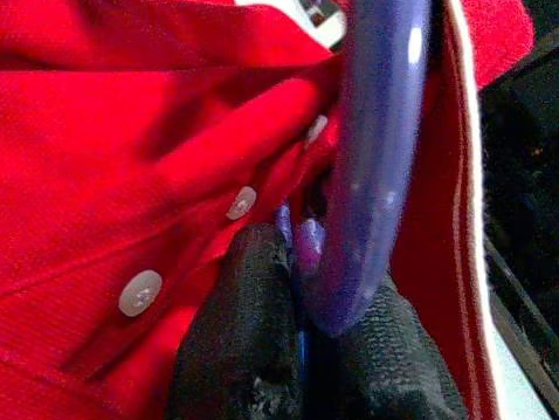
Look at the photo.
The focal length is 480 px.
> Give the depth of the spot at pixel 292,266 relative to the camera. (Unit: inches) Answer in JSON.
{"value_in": 2.8}
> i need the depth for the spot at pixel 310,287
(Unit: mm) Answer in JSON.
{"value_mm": 64}
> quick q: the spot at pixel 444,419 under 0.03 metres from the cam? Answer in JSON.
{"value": false}
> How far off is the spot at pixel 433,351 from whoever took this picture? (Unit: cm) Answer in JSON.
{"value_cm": 6.3}
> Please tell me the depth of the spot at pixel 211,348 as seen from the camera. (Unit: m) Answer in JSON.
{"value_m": 0.063}
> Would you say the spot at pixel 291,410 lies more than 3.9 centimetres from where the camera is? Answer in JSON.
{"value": true}
